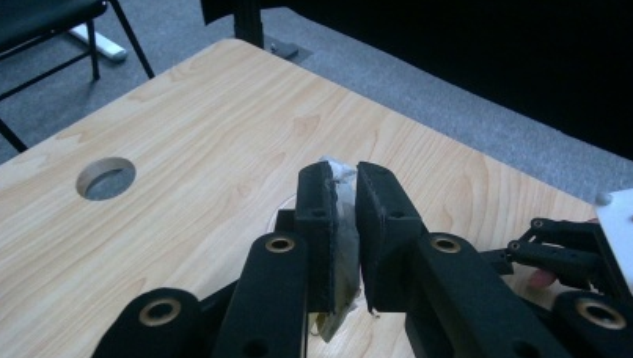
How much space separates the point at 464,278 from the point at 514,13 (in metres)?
1.207

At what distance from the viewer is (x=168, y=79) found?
1.299 feet

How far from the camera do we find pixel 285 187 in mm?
311

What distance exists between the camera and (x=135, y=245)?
0.870 feet

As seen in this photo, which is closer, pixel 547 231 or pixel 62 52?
pixel 547 231

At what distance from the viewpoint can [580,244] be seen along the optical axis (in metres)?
0.216

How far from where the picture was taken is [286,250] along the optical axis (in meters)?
0.072

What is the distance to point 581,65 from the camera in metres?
1.003

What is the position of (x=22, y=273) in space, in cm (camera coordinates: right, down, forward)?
(-21.6, 7.0, 24.5)

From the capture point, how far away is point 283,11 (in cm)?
167.8

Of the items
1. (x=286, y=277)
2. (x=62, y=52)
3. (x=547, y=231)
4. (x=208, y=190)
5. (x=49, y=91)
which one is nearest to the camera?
(x=286, y=277)

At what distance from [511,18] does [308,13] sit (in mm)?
775

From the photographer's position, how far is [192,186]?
30.4cm

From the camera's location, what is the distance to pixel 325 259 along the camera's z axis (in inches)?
3.22

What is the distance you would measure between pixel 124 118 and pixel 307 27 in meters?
1.418

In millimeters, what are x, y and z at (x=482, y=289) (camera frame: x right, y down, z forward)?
(30, 20, 61)

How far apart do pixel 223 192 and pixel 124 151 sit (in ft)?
0.360

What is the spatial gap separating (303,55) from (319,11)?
18.3 cm

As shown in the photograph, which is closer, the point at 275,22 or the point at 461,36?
the point at 461,36

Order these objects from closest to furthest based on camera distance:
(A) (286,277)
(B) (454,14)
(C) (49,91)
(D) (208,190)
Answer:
(A) (286,277)
(D) (208,190)
(B) (454,14)
(C) (49,91)

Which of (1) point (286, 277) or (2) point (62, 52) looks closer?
(1) point (286, 277)

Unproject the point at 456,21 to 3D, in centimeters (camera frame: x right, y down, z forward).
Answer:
(45.5, -51.4, 111.4)

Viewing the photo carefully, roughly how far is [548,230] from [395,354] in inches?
5.24
